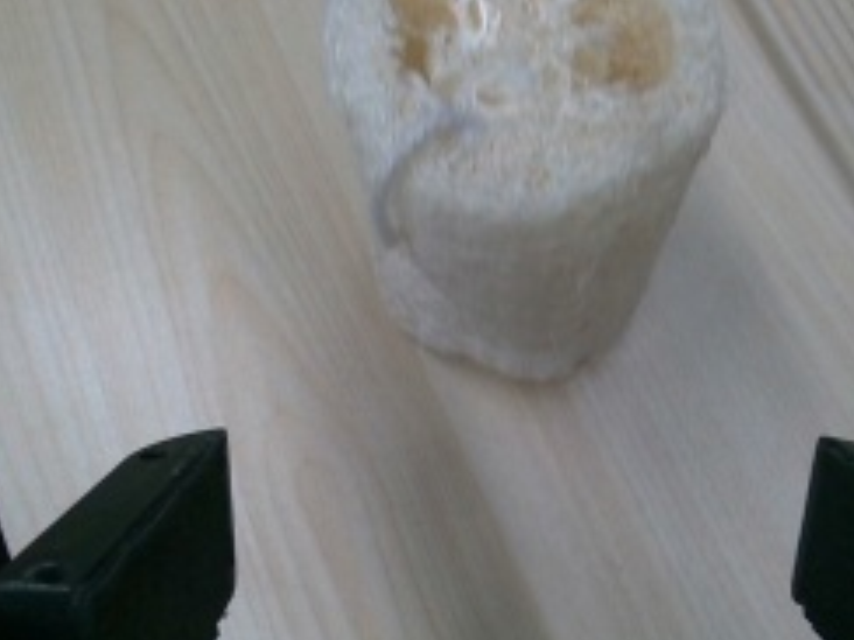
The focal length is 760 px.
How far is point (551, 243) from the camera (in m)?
0.11
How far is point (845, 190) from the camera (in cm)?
18.8
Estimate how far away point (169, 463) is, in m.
0.09
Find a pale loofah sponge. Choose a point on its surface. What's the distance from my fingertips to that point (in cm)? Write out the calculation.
Where the fingertips would meet: at (499, 474), depth ≈ 11.2 cm
Pale loofah sponge: at (530, 103), depth ≈ 10.6 cm
Forward = object depth − fingertip depth = 10.6 − 11.2 = -0.6 cm
Right of the fingertips ≈ 0.4 cm
Down from the fingertips ≈ -5.2 cm
Distance = √(forward² + right² + down²) = √((-0.6)² + 0.4² + (-5.2)²) = 5.2 cm
